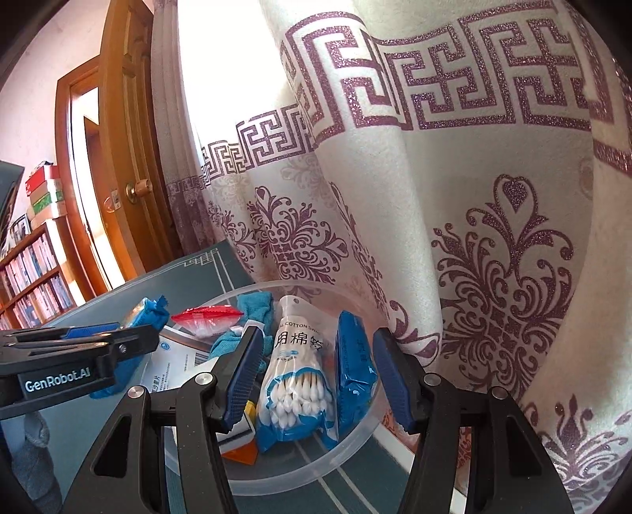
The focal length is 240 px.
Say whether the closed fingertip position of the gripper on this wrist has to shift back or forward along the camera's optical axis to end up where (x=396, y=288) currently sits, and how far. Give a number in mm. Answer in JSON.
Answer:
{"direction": "back", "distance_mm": 38}

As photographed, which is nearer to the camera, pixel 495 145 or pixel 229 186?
pixel 495 145

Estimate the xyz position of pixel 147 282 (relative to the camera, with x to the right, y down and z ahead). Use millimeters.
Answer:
(-373, 31, 443)

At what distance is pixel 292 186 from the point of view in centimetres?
22.2

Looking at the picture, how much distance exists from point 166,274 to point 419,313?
52.0cm

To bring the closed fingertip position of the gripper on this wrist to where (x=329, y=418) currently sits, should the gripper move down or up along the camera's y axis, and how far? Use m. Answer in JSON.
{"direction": "down", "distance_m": 0.055}

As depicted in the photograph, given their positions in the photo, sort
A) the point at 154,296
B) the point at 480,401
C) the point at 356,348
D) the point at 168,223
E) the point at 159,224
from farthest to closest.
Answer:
1. the point at 168,223
2. the point at 159,224
3. the point at 154,296
4. the point at 356,348
5. the point at 480,401

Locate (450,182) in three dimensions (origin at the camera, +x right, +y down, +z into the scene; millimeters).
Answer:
(61, -39, 94)

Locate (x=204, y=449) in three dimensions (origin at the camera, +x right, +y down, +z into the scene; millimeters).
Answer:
(-29, 47, 45)

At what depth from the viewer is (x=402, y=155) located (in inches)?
2.91

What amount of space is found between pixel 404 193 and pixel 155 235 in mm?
860

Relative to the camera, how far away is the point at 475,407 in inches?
2.43

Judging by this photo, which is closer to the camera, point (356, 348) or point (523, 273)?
point (523, 273)

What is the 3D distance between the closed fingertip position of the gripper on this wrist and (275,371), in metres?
0.049

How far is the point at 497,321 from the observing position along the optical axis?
9.8 centimetres

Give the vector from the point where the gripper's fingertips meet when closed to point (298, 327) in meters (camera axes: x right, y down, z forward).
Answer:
(-0.016, 0.010, 0.058)

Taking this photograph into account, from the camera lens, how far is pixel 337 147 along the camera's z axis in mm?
73

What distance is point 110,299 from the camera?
0.405 meters

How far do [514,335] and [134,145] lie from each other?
978mm

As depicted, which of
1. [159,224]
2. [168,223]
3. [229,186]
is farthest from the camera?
[168,223]

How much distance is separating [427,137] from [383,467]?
7.47 inches

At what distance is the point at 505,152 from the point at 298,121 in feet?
0.580

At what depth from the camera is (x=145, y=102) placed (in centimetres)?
61.8

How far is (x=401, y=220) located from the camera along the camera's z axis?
0.259ft

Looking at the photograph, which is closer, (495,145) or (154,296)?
(495,145)

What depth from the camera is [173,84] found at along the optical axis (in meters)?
0.631
